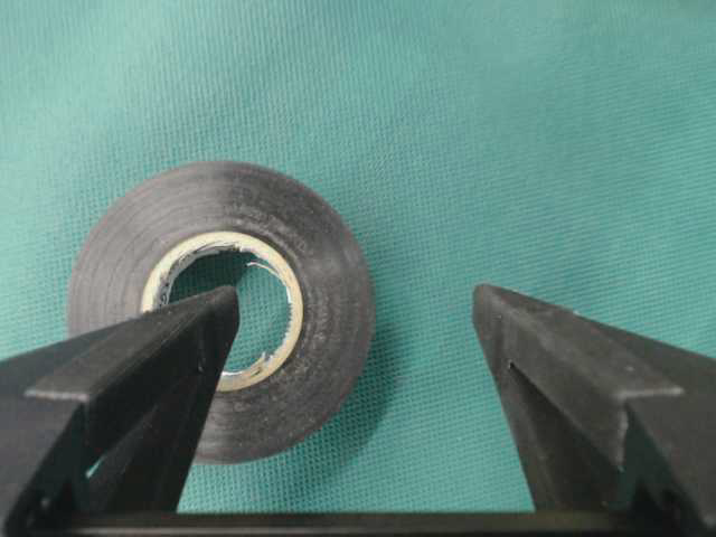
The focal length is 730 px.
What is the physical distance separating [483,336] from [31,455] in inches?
3.77

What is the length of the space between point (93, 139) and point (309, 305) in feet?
0.236

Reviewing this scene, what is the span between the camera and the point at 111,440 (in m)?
0.094

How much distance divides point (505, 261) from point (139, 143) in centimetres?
10.0

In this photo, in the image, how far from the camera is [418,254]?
0.191 metres

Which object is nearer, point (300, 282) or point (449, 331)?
point (300, 282)

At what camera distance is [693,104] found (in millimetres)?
204

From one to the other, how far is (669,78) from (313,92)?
0.100 m

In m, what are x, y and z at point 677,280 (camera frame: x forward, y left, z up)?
(0.198, -0.088, 0.000)

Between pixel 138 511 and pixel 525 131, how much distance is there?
13.9 centimetres

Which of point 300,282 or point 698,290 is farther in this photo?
point 698,290

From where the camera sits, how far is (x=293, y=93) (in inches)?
7.53

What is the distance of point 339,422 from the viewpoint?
0.185 metres

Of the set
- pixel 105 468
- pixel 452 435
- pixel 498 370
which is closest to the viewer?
pixel 105 468

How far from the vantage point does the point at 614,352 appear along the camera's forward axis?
0.341 ft

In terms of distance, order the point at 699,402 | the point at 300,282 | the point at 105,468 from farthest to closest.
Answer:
the point at 300,282, the point at 105,468, the point at 699,402

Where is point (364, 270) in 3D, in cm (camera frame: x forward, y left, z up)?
(16.8, -0.2, 0.2)

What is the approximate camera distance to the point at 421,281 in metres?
0.191

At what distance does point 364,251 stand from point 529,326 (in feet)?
0.245

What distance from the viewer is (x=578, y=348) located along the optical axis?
0.106 metres

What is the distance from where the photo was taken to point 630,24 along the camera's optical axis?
0.670 feet

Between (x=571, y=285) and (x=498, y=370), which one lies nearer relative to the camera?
(x=498, y=370)

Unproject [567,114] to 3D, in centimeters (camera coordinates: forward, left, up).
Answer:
(20.0, -5.9, 4.5)
